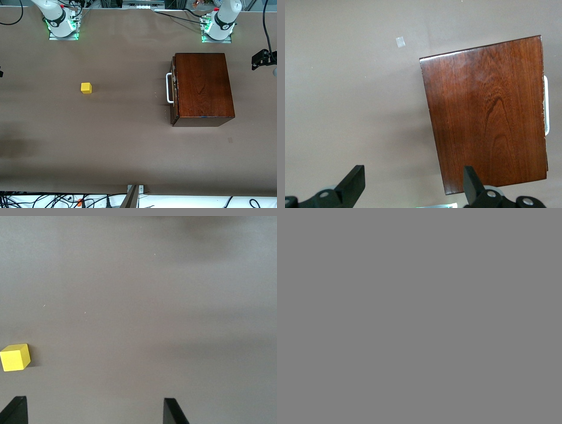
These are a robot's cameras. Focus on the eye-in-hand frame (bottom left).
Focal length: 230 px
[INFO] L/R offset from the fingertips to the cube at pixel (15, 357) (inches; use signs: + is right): -8.3
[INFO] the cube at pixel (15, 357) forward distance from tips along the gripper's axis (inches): 14.4
